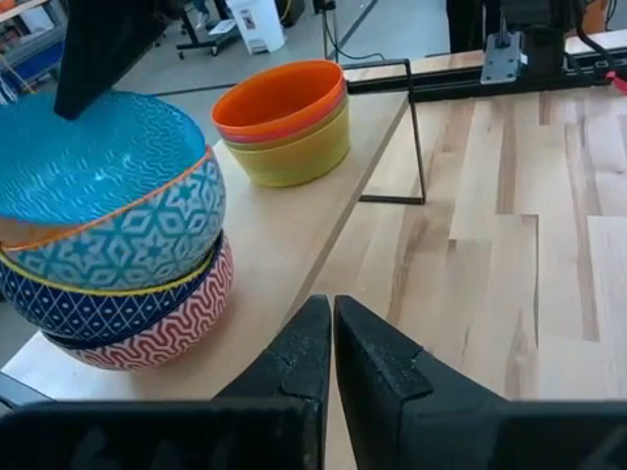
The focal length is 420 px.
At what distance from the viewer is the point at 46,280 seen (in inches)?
6.85

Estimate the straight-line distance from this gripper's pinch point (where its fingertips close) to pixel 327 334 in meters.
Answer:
0.028

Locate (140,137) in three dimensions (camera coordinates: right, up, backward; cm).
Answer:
(-9.3, 5.2, -22.1)

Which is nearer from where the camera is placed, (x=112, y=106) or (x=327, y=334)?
(x=327, y=334)

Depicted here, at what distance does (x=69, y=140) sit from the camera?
0.217 m

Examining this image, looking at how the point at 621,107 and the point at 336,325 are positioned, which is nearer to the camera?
the point at 336,325

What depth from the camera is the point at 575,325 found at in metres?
0.364

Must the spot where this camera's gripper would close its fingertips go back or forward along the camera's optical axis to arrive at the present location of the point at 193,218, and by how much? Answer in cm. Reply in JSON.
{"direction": "forward", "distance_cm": 8.6}

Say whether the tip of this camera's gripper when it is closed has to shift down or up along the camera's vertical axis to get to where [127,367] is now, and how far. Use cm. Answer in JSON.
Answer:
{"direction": "down", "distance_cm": 4.9}

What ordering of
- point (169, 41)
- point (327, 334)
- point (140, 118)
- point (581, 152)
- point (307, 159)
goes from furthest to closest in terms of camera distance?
point (169, 41) > point (581, 152) > point (307, 159) > point (140, 118) > point (327, 334)

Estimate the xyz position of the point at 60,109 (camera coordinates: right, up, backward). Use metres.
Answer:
(-0.138, 0.069, -0.223)

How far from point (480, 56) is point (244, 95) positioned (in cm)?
57.3

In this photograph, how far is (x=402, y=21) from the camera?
3.398 meters

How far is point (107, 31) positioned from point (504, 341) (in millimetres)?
370

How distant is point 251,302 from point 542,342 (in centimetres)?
25.1

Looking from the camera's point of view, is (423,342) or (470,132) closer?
(423,342)

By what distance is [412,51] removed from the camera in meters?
2.920

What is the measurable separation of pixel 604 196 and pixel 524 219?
0.281ft

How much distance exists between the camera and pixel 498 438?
37 millimetres

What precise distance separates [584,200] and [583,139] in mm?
122

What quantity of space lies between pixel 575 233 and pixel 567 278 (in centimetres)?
6.4

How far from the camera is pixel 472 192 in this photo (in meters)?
0.525

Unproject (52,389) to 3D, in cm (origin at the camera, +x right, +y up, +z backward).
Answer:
(-17.2, -10.2, -26.7)

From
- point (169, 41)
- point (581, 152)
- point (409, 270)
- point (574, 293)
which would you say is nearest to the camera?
point (574, 293)

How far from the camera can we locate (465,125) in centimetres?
64.0

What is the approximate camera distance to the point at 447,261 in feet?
1.484

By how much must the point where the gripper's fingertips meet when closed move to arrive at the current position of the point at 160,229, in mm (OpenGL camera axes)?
(-72, 23, -72)
